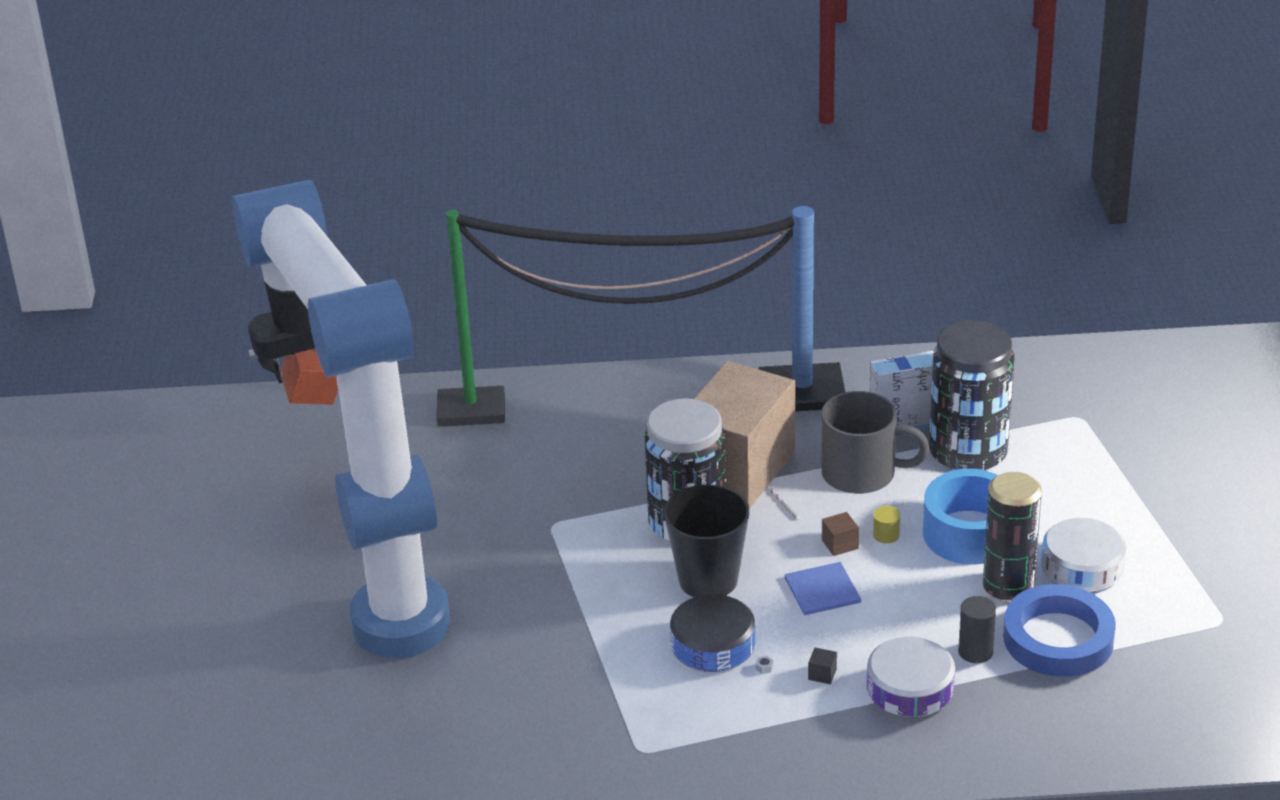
the block located at column 822, row 665 distance from the cylinder located at column 886, row 524:
0.22 m
estimated depth of the can located at column 1083, row 553:
2.53 m
point column 682, row 401 observed depth:
2.59 m
